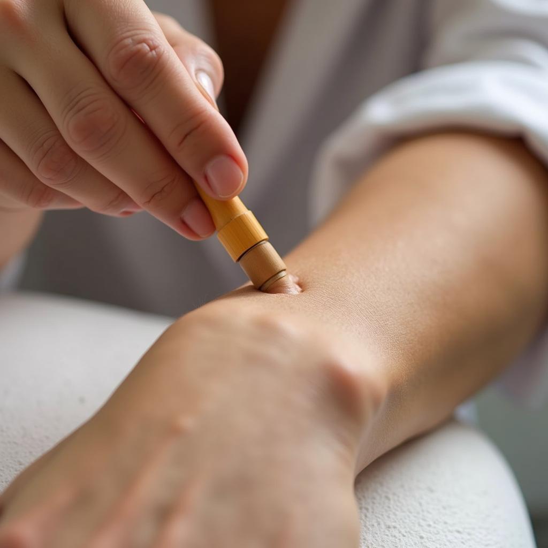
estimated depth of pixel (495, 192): 33 centimeters
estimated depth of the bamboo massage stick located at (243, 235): 26 centimeters
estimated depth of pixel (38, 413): 27 centimeters
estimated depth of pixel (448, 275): 30 centimeters
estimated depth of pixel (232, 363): 23 centimeters
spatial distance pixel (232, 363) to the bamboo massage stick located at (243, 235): 4 centimeters
